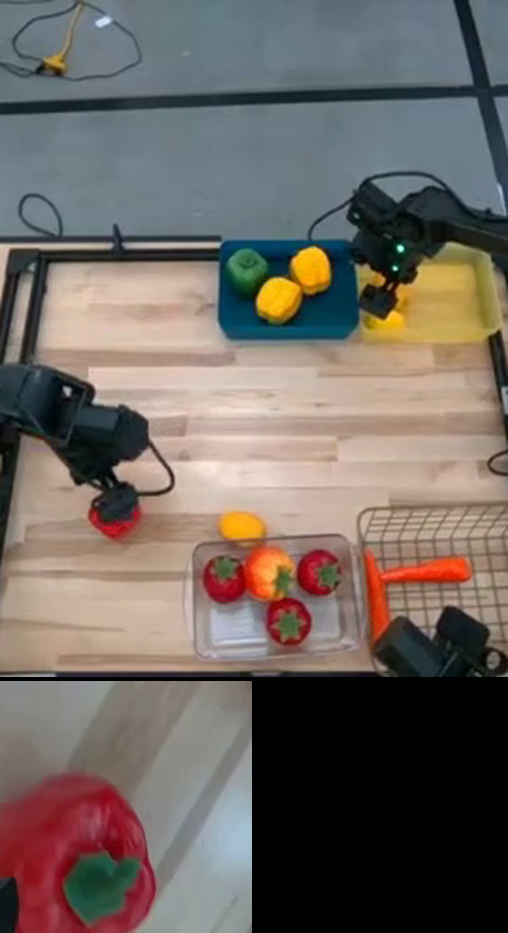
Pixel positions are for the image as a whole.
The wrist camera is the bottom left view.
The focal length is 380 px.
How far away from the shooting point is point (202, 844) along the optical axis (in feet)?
0.890

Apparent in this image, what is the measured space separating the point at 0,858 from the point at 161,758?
12.4cm

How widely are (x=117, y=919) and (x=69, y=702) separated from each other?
11.4 cm

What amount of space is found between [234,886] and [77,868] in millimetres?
189

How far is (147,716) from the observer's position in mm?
223

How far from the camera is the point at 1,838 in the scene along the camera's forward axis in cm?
15.1

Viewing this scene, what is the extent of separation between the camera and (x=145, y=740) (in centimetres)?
22.7

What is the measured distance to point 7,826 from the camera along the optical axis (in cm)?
15.5

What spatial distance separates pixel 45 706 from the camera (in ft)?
0.645

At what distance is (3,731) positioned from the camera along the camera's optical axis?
19.1cm

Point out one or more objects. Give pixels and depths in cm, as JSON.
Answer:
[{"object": "green stem cap", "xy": [96, 891], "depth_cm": 14.9}]

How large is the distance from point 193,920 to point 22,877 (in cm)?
18.8

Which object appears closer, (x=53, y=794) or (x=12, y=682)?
(x=53, y=794)

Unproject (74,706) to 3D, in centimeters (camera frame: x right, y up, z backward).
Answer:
(-2.7, 5.3, -20.3)

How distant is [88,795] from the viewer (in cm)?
14.9

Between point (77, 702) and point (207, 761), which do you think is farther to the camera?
point (207, 761)

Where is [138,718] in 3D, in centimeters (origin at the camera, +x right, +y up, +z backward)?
(0.7, 5.0, -22.2)

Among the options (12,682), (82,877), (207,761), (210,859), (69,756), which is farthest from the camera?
(210,859)
